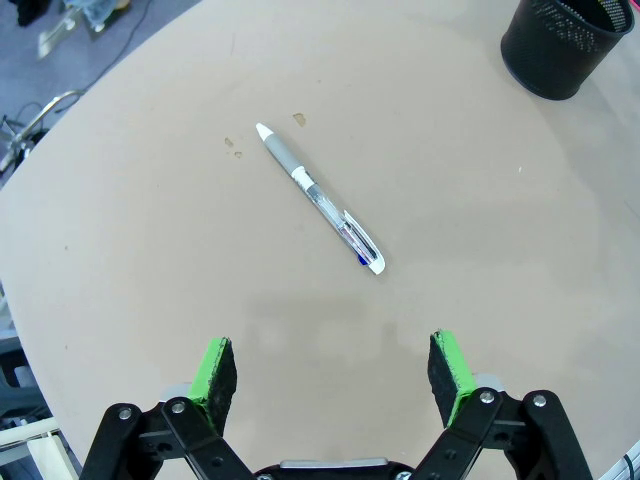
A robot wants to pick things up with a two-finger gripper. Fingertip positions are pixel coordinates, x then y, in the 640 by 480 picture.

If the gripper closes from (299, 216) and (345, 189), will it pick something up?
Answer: Yes

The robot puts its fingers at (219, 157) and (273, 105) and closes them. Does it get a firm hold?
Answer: No

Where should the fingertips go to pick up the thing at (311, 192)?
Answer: [[297, 207], [332, 178]]

